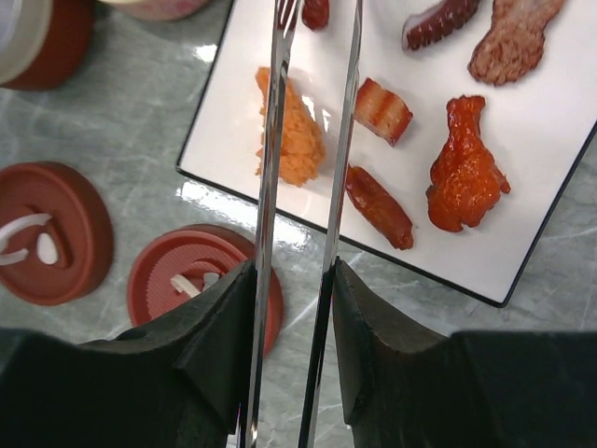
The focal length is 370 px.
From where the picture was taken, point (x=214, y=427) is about 8.6 centimeters away.
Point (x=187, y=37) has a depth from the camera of 24.8 centimeters.
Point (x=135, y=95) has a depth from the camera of 26.3 centimeters.
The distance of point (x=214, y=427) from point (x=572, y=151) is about 21.2 centimeters.
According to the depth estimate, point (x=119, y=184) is 27.8 centimeters from the camera.
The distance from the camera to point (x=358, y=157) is 22.1 centimeters.
